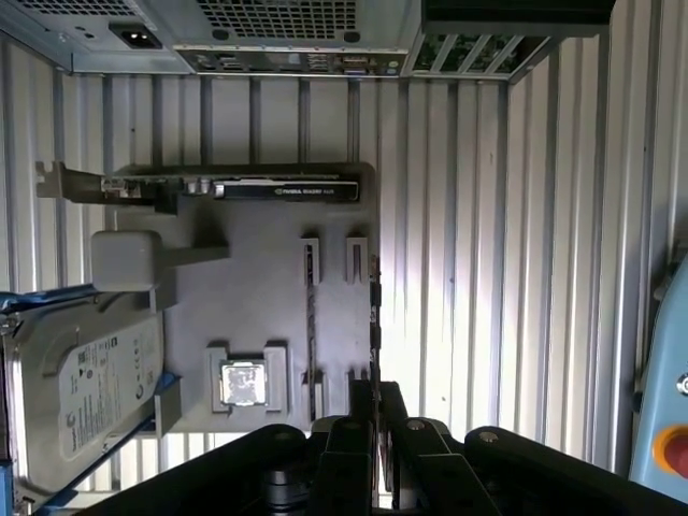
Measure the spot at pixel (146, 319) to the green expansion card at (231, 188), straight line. roughly 0.125 metres
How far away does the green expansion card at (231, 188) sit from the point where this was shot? roughly 0.259 metres
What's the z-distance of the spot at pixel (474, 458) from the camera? roughly 0.104 metres
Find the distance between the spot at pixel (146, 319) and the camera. roughly 0.309 metres
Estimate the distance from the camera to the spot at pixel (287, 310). roughly 0.339 metres
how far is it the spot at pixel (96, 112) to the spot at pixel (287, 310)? roughly 0.218 metres
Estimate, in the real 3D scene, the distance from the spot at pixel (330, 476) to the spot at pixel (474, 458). roughly 0.039 metres
